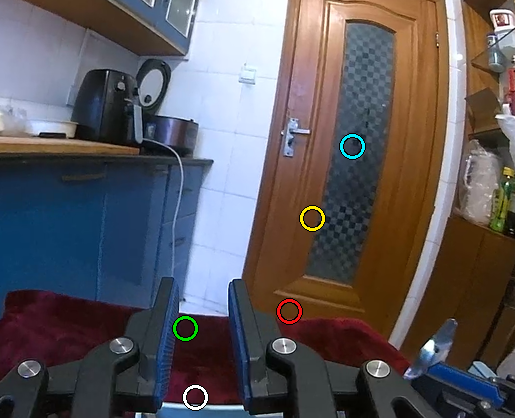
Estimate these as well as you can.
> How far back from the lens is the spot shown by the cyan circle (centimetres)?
It's roughly 136.7 cm from the lens.
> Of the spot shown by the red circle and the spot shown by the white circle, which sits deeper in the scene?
The spot shown by the red circle lies farther out.
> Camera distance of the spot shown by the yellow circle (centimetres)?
It's about 143.2 cm away.
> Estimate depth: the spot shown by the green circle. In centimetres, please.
Close to 39.3 cm.
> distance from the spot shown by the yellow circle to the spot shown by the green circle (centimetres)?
Looks like 110.6 cm.
